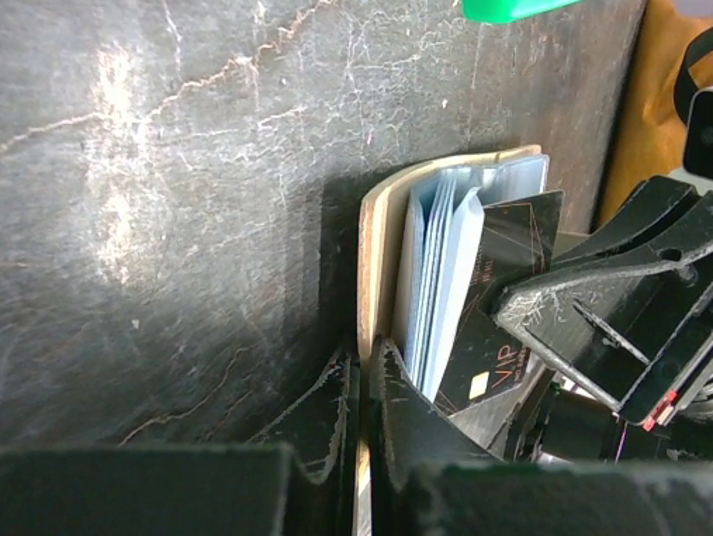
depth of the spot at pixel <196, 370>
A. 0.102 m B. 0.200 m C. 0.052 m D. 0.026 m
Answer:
A
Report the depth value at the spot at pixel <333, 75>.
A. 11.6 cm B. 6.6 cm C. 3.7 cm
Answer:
A
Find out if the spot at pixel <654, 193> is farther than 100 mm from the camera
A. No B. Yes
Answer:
B
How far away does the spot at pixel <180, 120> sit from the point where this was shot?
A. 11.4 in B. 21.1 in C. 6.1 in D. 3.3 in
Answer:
D
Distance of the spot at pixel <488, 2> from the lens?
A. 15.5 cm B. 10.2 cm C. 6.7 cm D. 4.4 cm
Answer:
B
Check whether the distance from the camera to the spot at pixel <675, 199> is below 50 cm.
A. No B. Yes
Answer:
B
